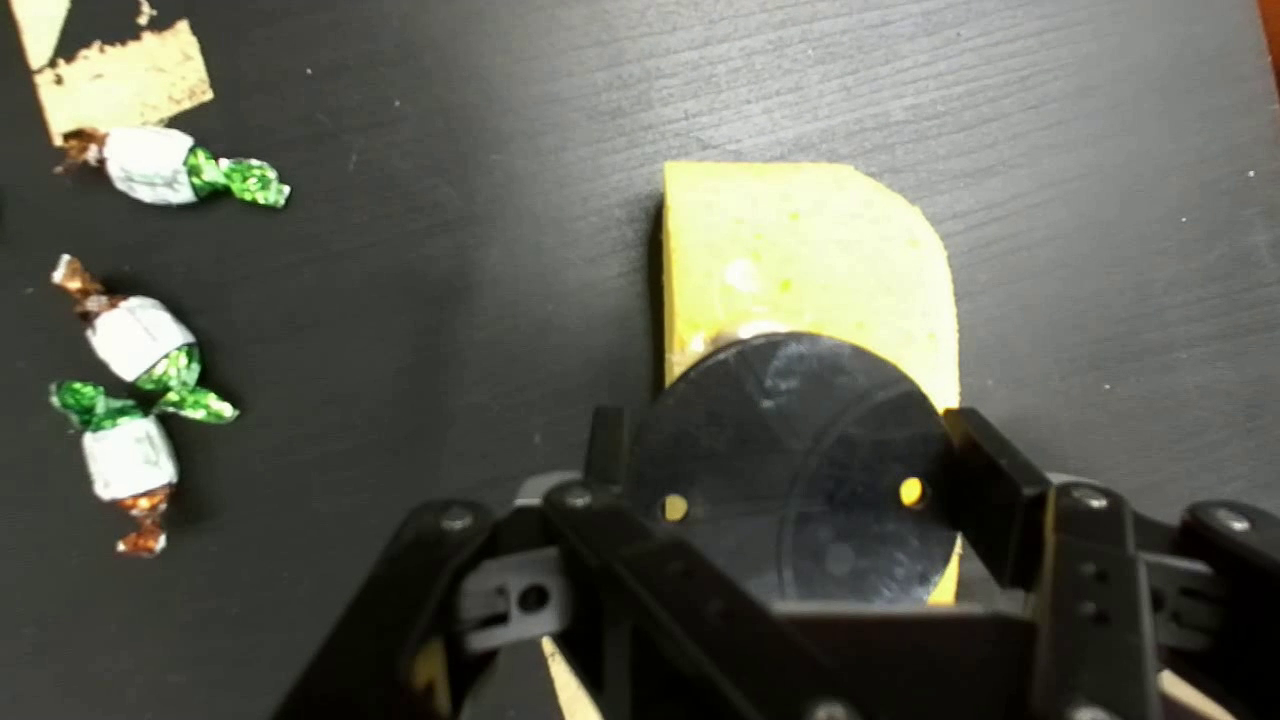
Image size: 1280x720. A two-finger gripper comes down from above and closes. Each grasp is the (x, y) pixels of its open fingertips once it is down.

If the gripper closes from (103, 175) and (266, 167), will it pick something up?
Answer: No

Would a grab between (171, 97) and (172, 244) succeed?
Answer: Yes

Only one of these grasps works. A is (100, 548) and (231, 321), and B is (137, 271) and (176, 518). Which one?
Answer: A

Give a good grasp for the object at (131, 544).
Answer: [[56, 425], [259, 368]]

